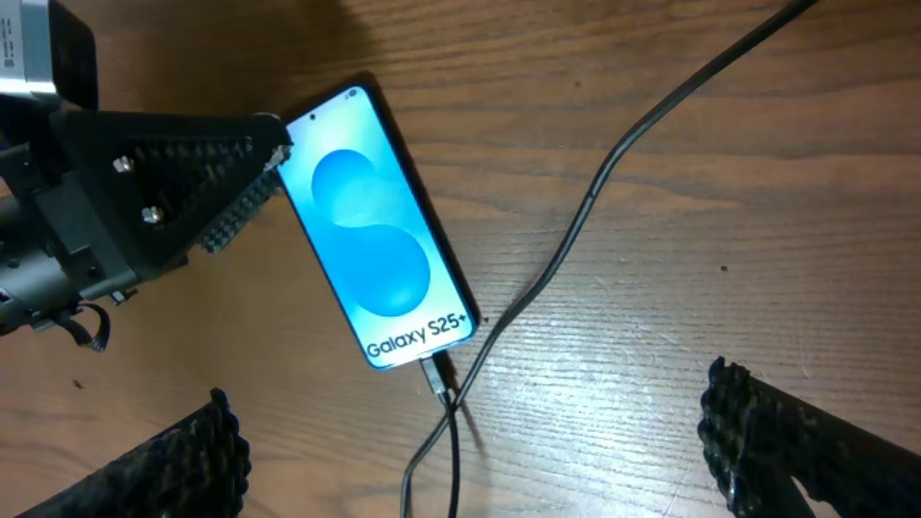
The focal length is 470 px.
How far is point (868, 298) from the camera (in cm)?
20.1
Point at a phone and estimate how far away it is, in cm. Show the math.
Location: (350, 177)
Edge pixels: (316, 102), (428, 354)
Apparent size = √((428 - 316)² + (354 - 102)²) = 276 px
Actual size ≈ 15.9 cm
Distance = focal length · actual size / apparent size = 470 · 15.9 / 276 = 27.1 cm
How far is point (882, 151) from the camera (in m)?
0.19
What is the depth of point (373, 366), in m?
0.29
